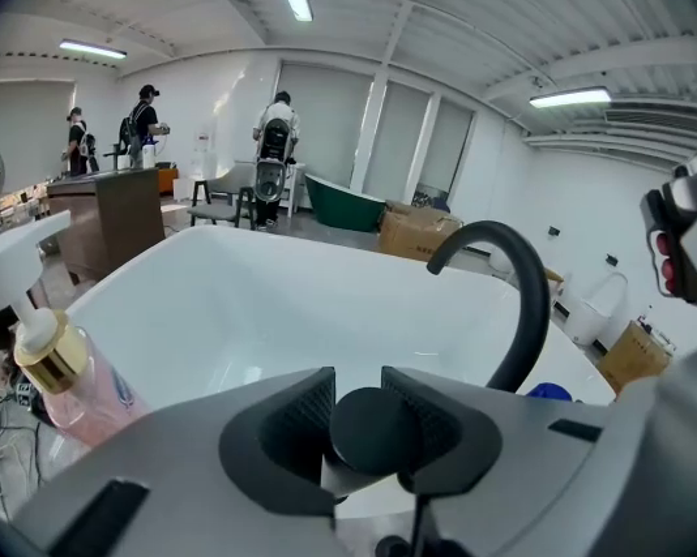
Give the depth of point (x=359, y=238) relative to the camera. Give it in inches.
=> 111.8 in
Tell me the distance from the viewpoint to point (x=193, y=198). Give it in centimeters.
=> 128.3 cm
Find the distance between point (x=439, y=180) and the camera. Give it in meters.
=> 3.298 m
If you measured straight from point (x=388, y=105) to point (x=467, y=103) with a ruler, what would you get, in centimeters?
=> 145.7 cm
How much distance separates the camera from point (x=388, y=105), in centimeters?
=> 267.5 cm
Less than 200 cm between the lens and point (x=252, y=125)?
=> no
